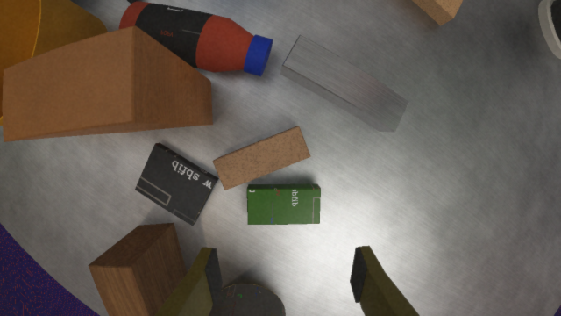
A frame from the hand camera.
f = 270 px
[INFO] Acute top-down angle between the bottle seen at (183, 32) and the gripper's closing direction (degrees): 19
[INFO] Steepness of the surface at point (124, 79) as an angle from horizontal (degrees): 0
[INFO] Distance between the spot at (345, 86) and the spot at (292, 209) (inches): 4.0
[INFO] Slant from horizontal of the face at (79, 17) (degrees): 89
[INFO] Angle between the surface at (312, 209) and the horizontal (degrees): 0
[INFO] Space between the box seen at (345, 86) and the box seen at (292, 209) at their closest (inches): 2.6
